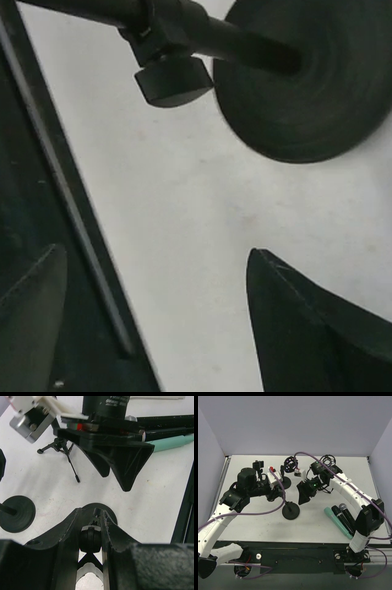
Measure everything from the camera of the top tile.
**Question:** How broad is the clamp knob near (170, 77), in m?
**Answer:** 0.025 m.

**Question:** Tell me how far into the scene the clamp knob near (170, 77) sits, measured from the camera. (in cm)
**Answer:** 16.7 cm.

